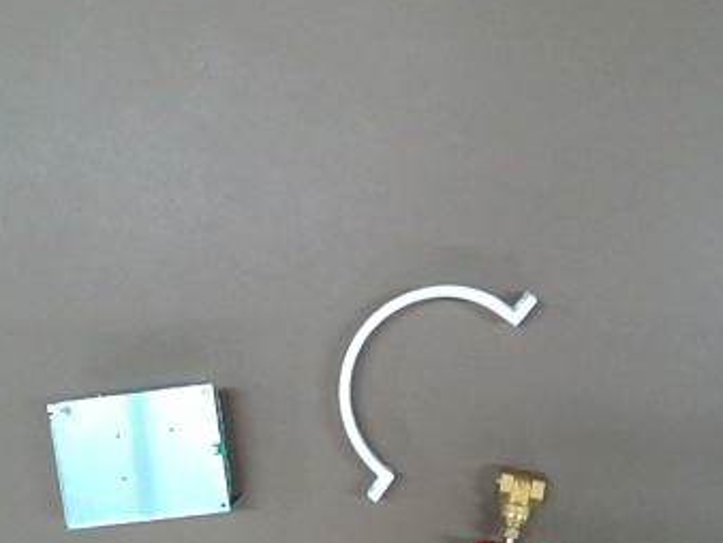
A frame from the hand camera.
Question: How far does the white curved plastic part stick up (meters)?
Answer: It's 0.022 metres tall.

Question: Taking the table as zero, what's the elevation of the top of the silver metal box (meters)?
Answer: It reaches 0.036 metres.

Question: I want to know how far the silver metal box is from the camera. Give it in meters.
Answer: Around 0.629 metres.

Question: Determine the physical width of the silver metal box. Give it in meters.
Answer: Roughly 0.131 metres.

